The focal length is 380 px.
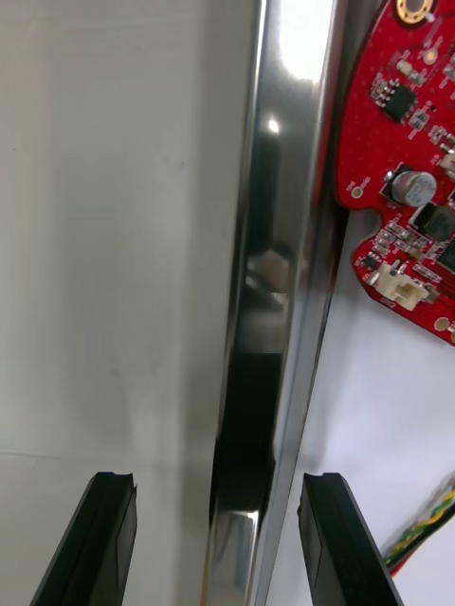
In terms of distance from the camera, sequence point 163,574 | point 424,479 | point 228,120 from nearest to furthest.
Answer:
1. point 228,120
2. point 424,479
3. point 163,574

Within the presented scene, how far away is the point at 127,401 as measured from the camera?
0.109 metres

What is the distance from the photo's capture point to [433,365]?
98 mm

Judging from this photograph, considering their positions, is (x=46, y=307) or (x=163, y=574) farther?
(x=163, y=574)

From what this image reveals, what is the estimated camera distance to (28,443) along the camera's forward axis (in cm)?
11.6

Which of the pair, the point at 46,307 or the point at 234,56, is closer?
the point at 234,56

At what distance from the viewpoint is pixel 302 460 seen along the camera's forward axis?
0.110 m

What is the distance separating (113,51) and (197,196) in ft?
0.114

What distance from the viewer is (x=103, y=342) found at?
10.2cm

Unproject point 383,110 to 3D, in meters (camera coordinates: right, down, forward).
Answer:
(0.030, -0.035, 0.067)

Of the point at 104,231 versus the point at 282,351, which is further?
the point at 104,231

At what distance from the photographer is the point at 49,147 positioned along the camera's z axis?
0.085 meters

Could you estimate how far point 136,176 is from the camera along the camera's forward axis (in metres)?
0.087

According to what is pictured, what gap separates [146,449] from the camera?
0.375 ft

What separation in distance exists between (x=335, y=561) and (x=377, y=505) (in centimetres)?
4.8

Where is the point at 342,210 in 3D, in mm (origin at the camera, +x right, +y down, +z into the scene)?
(27, -20, 82)

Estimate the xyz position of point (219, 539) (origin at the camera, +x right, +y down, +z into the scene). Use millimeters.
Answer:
(0, 53, 82)

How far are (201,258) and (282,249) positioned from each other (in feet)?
0.116

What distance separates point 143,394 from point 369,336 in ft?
0.210

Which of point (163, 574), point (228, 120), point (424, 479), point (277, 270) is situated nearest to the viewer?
point (277, 270)

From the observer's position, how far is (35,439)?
0.378ft

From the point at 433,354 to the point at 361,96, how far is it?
0.067 m

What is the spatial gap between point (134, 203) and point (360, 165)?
5.1 cm
